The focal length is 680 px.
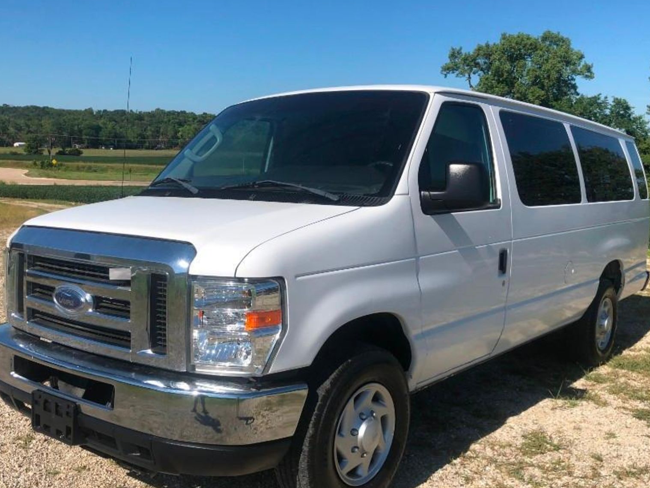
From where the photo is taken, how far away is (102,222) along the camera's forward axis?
3.24 m

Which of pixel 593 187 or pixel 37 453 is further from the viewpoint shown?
pixel 593 187

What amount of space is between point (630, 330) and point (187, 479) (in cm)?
591

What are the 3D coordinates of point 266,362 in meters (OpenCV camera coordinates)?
(-0.24, 0.48, 2.76)

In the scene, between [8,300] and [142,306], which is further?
[8,300]

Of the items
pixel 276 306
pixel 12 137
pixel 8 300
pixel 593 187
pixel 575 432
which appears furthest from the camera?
pixel 12 137

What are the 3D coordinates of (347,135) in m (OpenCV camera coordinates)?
(0.13, -0.61, 3.83)

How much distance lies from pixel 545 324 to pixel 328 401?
2549 mm

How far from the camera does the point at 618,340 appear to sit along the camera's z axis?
730 cm

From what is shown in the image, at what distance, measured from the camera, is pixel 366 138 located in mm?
3775

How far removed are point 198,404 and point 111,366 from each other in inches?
20.1

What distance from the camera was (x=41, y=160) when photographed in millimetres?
79930

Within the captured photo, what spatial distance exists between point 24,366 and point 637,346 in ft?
19.8

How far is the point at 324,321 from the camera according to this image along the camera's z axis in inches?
116

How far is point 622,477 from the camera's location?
387 cm

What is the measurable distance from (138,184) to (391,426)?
12.8ft

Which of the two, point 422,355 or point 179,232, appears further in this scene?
point 422,355

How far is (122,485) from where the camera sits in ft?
12.0

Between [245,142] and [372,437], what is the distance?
198cm

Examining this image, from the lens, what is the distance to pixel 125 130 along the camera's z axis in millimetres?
5156

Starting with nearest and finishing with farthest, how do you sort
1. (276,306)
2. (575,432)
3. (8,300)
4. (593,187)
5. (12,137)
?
1. (276,306)
2. (8,300)
3. (575,432)
4. (593,187)
5. (12,137)

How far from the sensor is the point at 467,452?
165 inches

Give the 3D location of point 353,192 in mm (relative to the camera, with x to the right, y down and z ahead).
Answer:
(148, -263, 3488)
